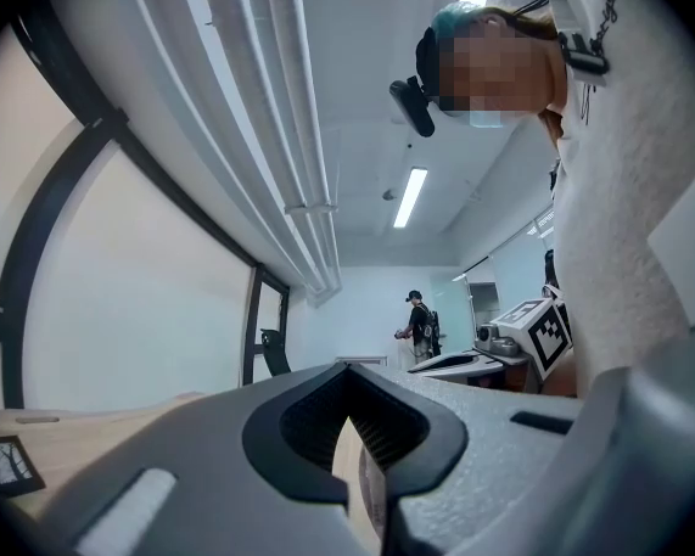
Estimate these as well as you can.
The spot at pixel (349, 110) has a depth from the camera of 158.8 cm.
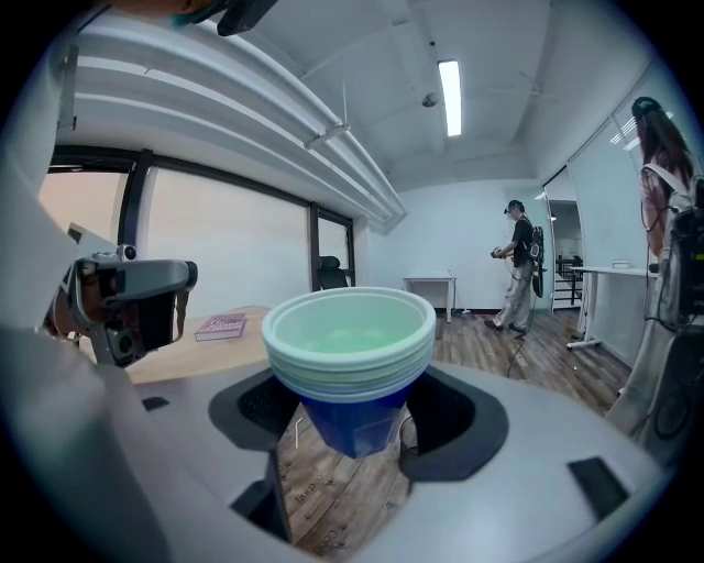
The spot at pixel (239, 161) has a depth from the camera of 91.8 cm.
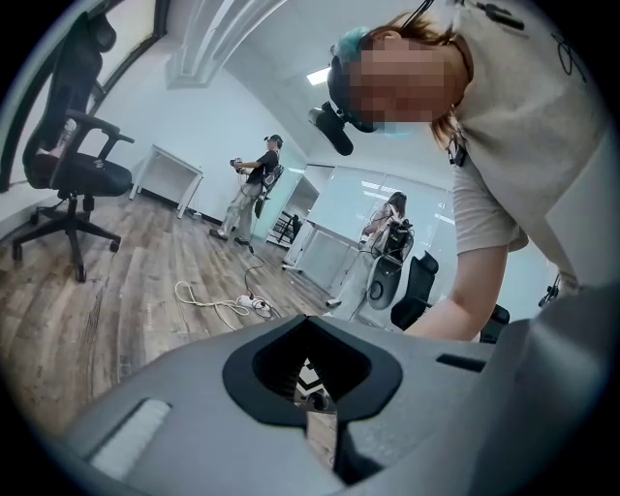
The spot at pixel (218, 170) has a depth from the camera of 225.2 cm.
